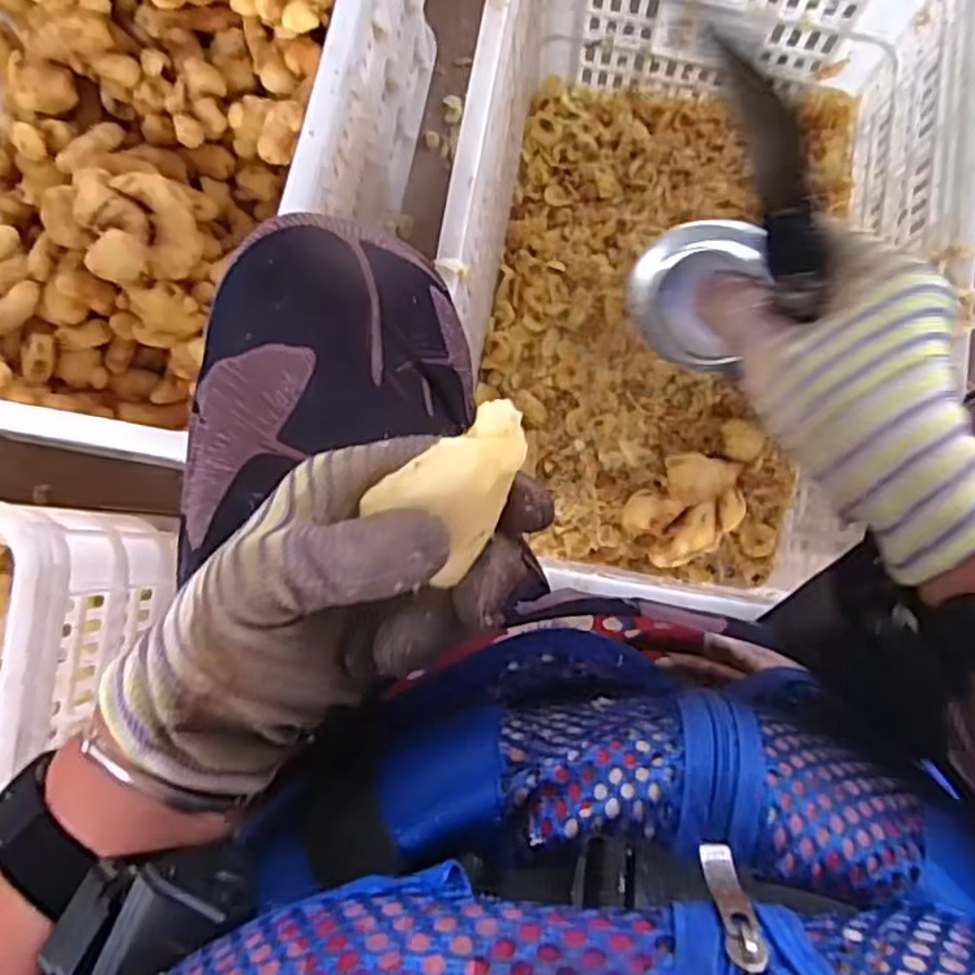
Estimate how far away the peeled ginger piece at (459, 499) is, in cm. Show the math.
Endpoints: (509, 400), (434, 587)
Actual size ≈ 6.6 cm
Apparent size = sqrt((509 - 434)^2 + (587 - 400)^2) = 201 px
Focal length ≈ 760 px
Depth = focal length * actual size / apparent size = 760 * 6.6 / 201 = 25.0 cm
